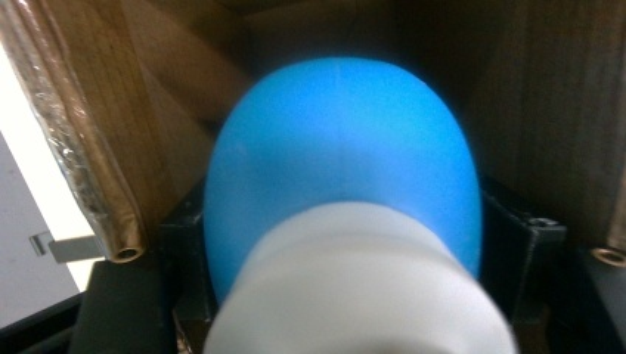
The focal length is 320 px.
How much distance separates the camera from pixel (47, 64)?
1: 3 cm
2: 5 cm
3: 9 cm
2
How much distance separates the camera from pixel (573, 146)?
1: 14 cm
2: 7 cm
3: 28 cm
2
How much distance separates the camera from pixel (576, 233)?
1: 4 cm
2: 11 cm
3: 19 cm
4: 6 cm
4
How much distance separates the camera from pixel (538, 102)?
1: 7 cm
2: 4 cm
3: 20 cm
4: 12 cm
1
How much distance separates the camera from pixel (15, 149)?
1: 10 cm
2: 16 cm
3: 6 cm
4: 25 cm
4
